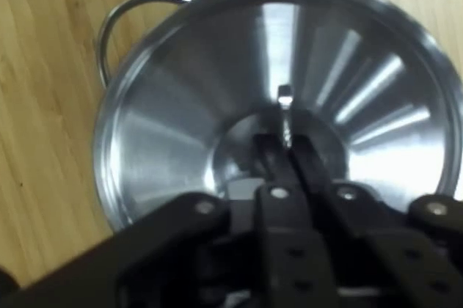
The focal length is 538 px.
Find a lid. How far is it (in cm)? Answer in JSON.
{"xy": [175, 110], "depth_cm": 17.7}
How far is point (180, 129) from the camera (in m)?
0.18
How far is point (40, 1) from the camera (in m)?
0.24
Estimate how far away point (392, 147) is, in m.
0.17
